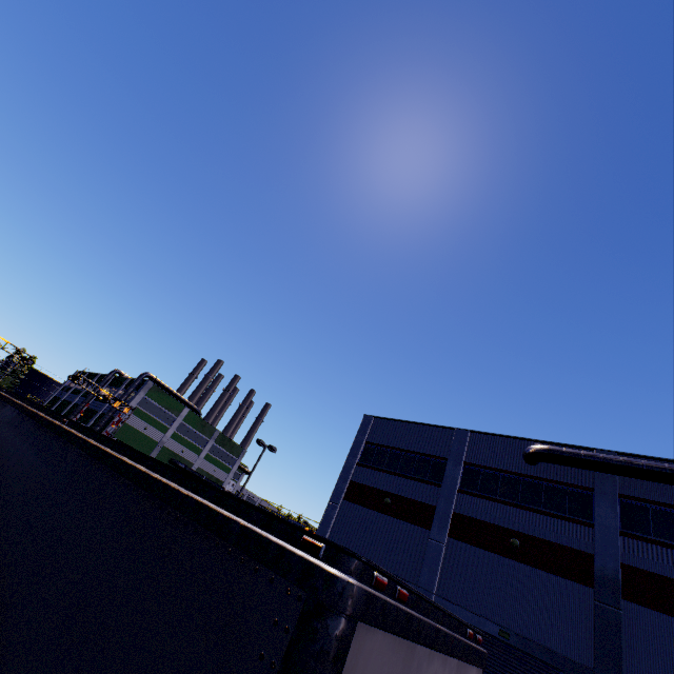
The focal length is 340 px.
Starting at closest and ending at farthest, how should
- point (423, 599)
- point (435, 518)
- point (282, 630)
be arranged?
point (282, 630) → point (423, 599) → point (435, 518)

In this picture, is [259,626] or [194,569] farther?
[194,569]

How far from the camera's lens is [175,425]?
191ft

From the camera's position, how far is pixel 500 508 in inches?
782

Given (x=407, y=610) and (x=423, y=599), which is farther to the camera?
(x=423, y=599)

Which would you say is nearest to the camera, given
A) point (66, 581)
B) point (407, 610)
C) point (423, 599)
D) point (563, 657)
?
point (407, 610)

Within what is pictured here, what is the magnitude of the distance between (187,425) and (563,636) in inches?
2293

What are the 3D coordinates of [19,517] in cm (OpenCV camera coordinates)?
(-314, 179, 333)

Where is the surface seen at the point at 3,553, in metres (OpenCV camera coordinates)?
(-3.00, 1.95, 3.03)

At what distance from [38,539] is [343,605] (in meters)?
3.03

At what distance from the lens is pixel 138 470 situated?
2826 millimetres

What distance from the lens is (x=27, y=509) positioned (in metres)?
3.37

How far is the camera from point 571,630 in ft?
50.2

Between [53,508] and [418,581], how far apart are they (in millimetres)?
21603

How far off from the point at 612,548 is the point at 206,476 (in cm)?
6185

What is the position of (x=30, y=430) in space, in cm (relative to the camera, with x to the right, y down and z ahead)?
(-454, 138, 498)

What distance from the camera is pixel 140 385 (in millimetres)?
56031

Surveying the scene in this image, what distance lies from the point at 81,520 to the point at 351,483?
992 inches

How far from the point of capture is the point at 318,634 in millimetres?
1401

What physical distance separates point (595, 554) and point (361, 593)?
2160 centimetres

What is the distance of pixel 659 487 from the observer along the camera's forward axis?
17047mm

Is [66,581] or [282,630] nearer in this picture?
[282,630]

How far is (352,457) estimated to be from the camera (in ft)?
88.8
